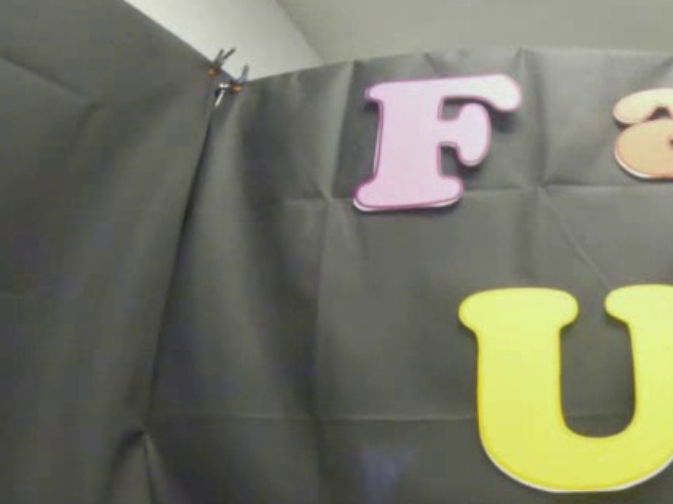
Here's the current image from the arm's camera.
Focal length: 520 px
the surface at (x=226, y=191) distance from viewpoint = 103.3 centimeters.
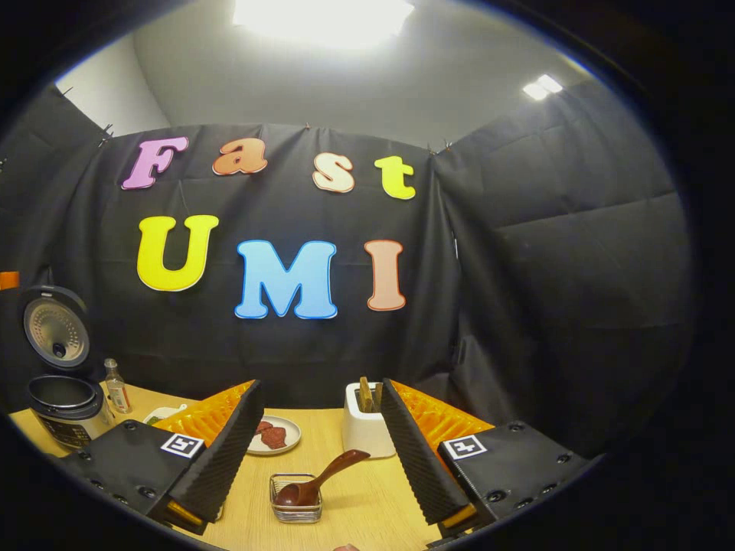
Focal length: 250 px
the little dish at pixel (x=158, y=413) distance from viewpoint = 39.7 centimeters.
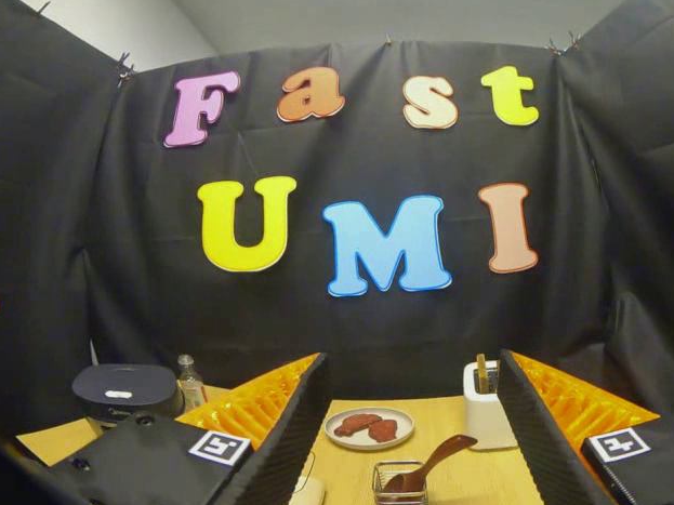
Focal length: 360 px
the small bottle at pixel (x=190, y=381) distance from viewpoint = 76.4 centimeters.
